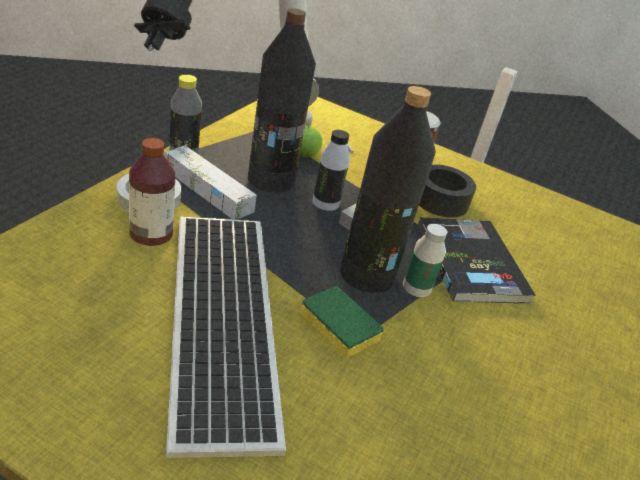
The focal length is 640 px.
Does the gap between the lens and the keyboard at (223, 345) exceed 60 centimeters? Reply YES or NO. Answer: YES.
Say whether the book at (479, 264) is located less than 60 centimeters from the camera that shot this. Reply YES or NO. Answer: NO.
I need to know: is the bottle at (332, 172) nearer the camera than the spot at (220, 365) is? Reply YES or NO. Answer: NO.
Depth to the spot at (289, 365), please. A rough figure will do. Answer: The spot at (289, 365) sits about 83 centimeters away.
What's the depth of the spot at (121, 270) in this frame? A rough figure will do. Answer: Its depth is about 92 centimeters.
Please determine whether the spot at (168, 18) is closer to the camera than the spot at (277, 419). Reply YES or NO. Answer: NO.
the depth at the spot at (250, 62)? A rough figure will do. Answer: Close to 349 centimeters.
